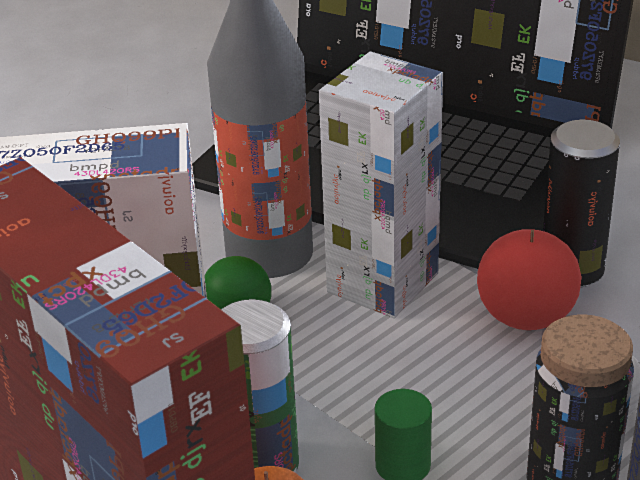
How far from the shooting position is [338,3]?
51.57 inches

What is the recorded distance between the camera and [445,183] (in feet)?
3.87

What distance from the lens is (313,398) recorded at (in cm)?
97.3

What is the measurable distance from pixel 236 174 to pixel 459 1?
1.110ft

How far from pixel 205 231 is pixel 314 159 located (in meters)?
0.14

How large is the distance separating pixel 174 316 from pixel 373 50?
74.1 cm

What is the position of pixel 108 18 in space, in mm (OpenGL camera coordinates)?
(-245, 256, -1501)

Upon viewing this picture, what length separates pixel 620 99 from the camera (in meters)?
1.31

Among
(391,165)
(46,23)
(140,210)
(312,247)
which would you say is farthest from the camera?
(46,23)

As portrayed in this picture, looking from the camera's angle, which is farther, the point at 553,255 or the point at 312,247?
the point at 312,247

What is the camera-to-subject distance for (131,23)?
1488 millimetres

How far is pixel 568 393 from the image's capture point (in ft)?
2.65

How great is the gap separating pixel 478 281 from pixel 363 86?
18.1 cm

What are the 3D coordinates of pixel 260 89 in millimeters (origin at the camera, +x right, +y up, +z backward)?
(-45, 114, -987)

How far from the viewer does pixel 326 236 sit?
1.04m

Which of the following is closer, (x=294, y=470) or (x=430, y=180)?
(x=294, y=470)

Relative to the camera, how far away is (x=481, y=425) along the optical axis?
3.097 feet
